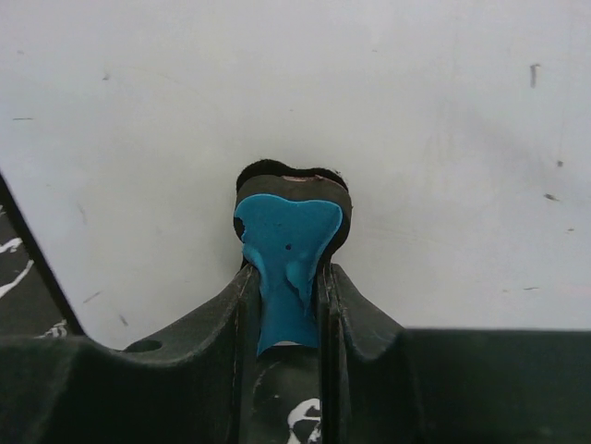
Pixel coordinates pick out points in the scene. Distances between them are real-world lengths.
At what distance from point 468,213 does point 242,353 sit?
0.10 metres

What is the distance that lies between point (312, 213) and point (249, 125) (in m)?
0.04

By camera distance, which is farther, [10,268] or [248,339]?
[10,268]

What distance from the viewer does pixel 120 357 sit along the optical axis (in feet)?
0.14

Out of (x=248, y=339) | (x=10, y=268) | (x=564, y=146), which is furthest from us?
(x=10, y=268)

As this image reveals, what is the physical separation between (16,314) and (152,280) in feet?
0.41

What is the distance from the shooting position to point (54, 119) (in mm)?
135

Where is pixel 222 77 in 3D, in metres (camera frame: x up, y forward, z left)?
(0.045, 0.126, 0.023)

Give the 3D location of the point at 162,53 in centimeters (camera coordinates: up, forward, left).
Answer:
(5.1, 12.2, 4.0)

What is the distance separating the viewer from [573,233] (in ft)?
0.51

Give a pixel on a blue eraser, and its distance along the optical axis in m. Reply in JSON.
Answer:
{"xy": [288, 242], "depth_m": 0.125}

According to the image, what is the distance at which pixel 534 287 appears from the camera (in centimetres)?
17.1

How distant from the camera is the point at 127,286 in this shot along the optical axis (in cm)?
17.0

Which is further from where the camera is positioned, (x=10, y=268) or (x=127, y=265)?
(x=10, y=268)

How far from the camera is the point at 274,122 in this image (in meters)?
0.13

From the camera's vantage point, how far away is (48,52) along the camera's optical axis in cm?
12.5

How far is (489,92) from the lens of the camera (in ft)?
0.41

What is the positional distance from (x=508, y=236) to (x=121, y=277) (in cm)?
16.0
